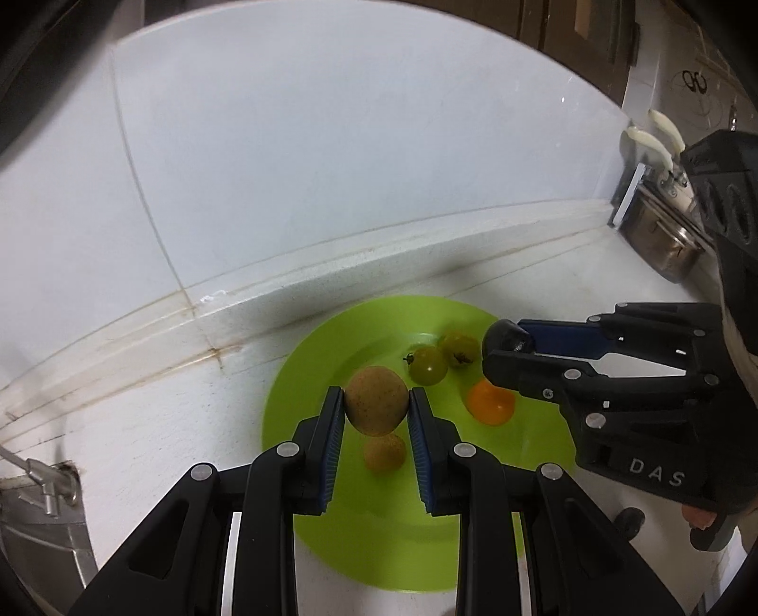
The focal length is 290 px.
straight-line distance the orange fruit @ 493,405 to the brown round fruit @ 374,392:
10 cm
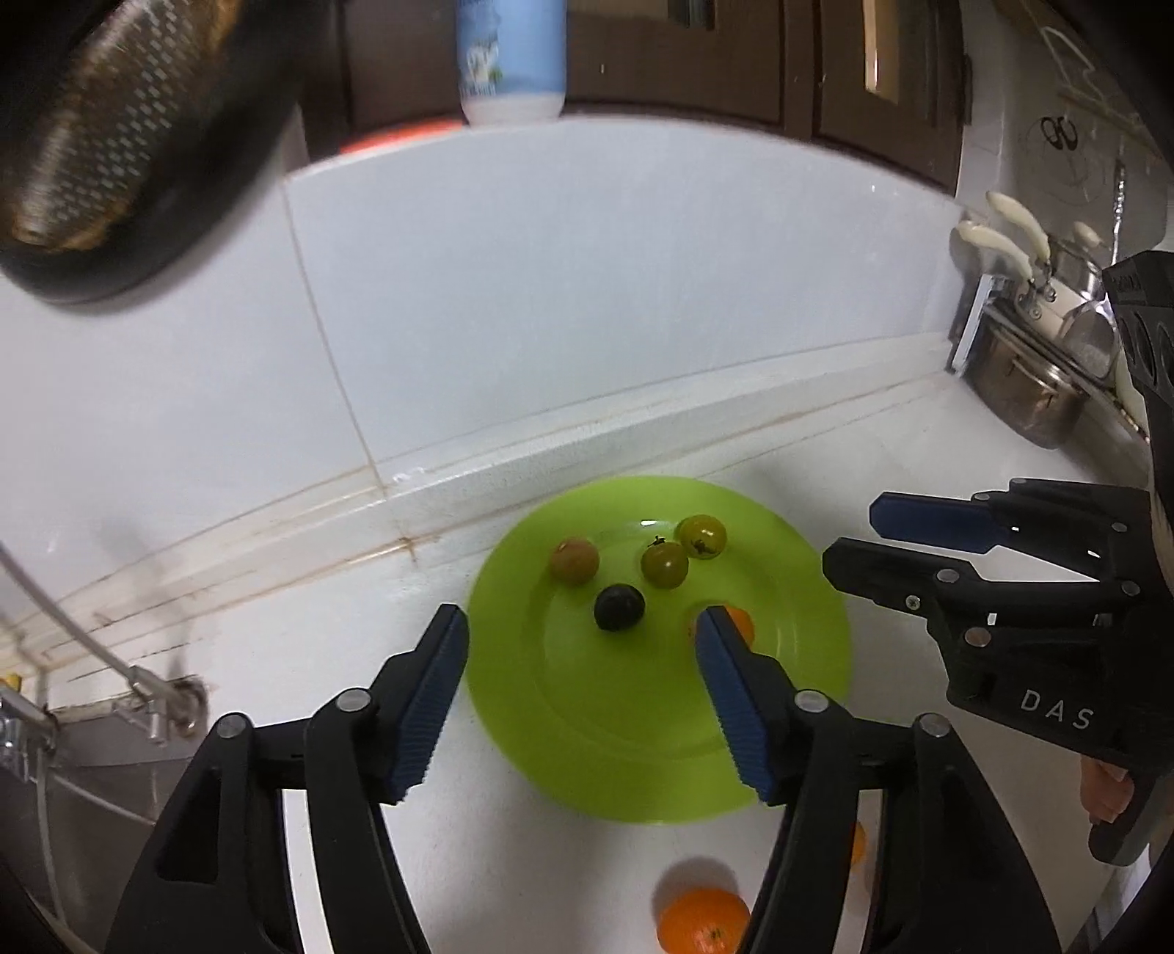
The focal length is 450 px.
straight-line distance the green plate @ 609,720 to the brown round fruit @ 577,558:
9 cm
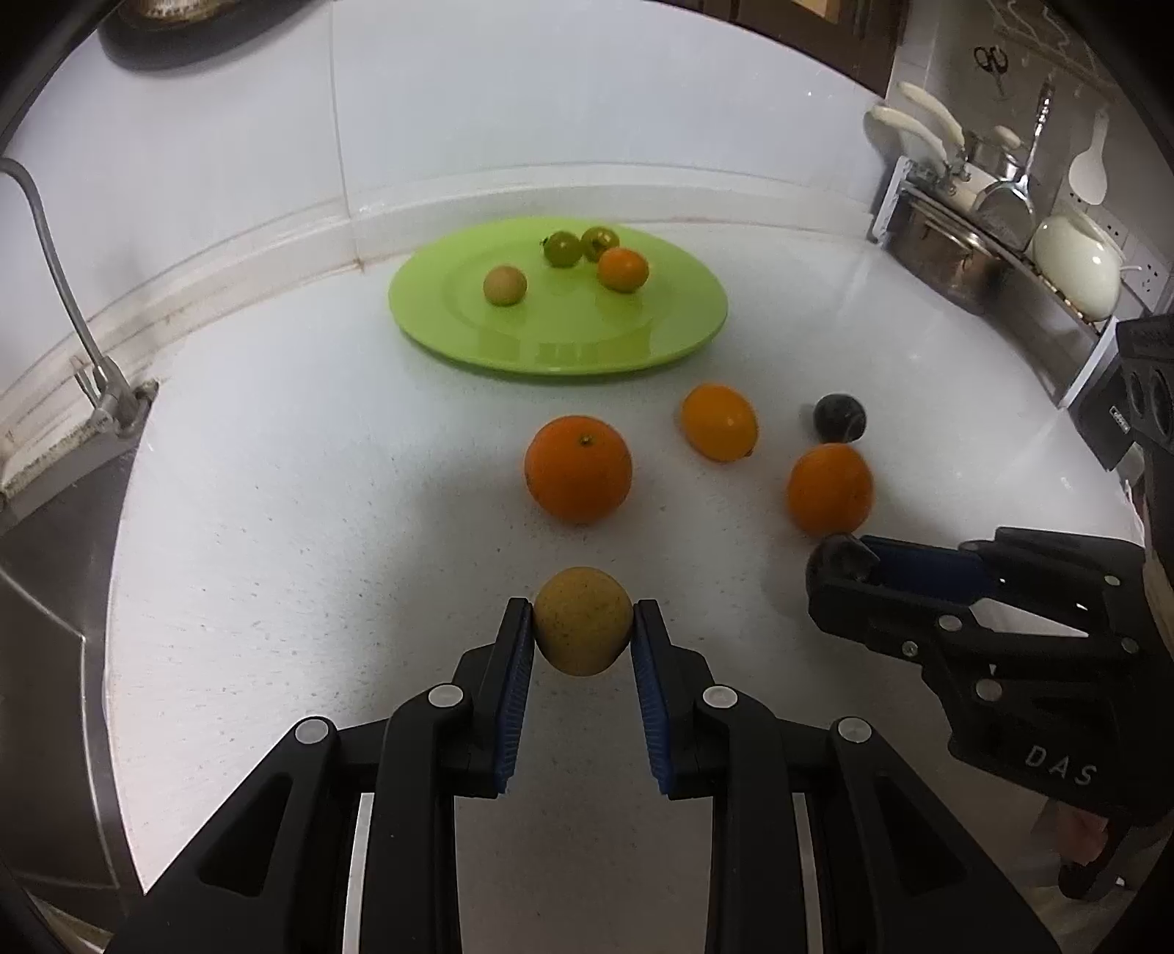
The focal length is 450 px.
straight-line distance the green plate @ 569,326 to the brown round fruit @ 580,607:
19 cm
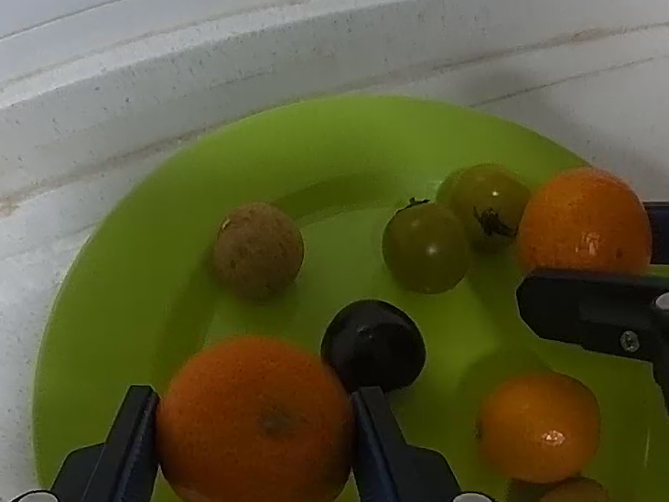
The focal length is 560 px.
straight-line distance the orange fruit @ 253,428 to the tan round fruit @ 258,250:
7 cm
